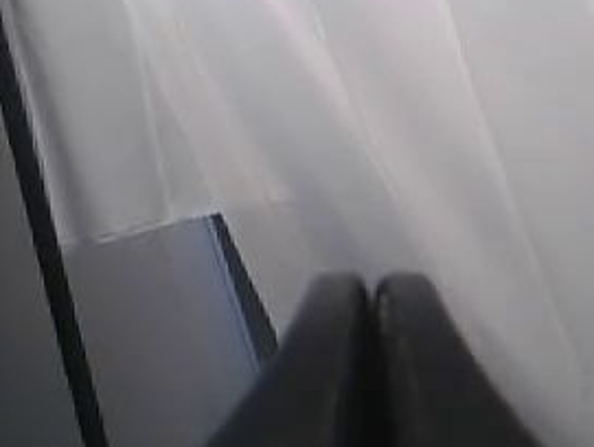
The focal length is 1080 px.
Distance, the spot at column 463, row 172 to the spot at column 297, row 196? I need it in mm. -> roughly 165 mm
Distance, the spot at column 218, row 338 to the spot at column 513, row 213? I need it in mm. -> roughly 364 mm
Distance, the spot at column 329, row 104 to the spot at column 88, row 20? I need it in mm. -> roughly 237 mm
2100 mm: is the spot at column 329, row 104 farther than that from the camera? Yes or no? -> no
What distance separates the spot at column 297, row 196 from the camera? I need it in mm. -> 980 mm.
Which of the spot at column 513, row 213 or the spot at column 218, row 338 is the shorter distance from the camera? -> The spot at column 513, row 213 is closest.
Depth comparison between the spot at column 88, row 20 and the spot at column 511, row 9: which is farther? -> The spot at column 88, row 20 is further.
Find out if the spot at column 463, row 172 is farther than 400 mm from the camera
Yes or no? -> yes
